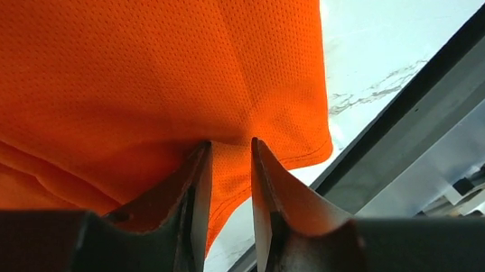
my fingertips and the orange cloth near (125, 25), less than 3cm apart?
No
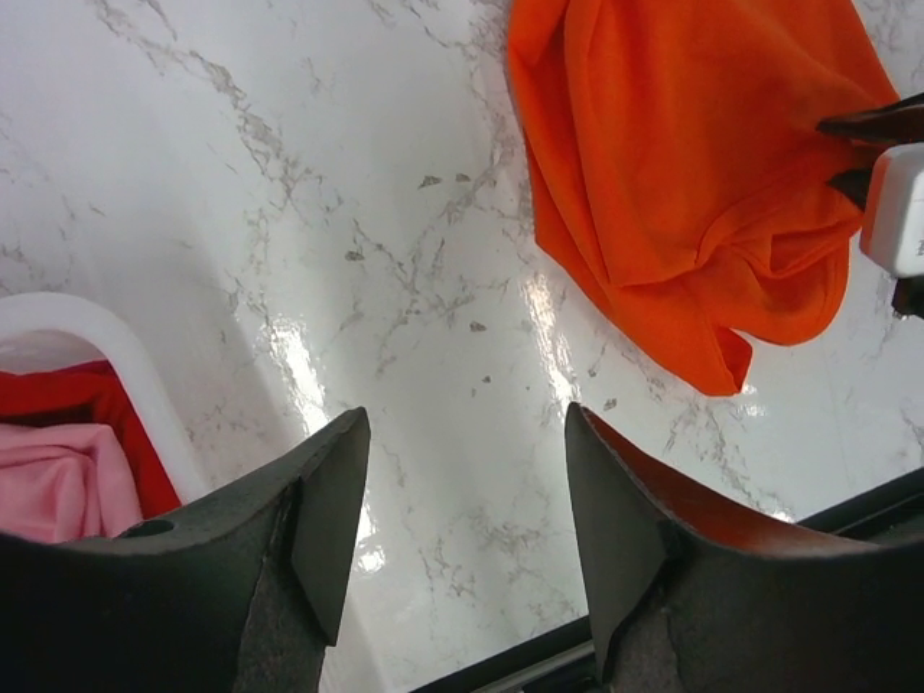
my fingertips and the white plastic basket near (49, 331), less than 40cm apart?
Yes
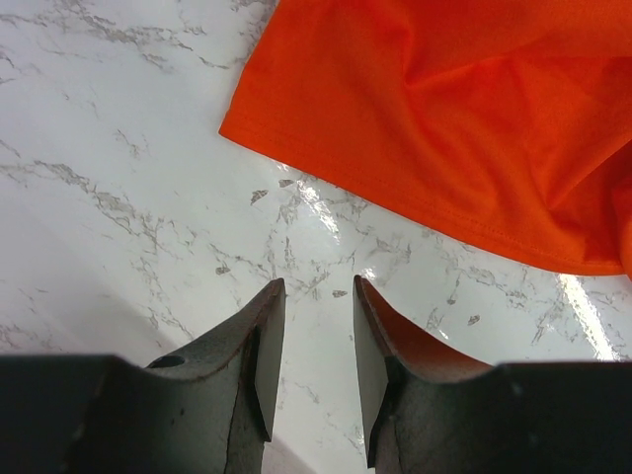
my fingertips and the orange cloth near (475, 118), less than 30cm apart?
Yes
